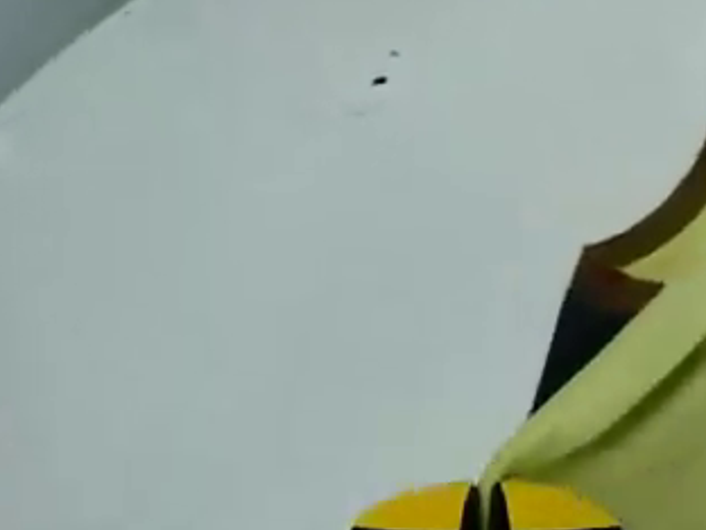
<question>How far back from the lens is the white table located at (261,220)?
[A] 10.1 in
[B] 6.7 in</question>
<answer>A</answer>
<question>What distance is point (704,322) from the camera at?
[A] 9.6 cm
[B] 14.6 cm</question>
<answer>B</answer>
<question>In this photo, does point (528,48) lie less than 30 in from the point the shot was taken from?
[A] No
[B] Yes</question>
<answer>B</answer>
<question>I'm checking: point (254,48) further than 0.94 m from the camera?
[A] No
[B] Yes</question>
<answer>A</answer>
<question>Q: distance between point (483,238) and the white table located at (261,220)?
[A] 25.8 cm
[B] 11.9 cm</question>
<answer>B</answer>
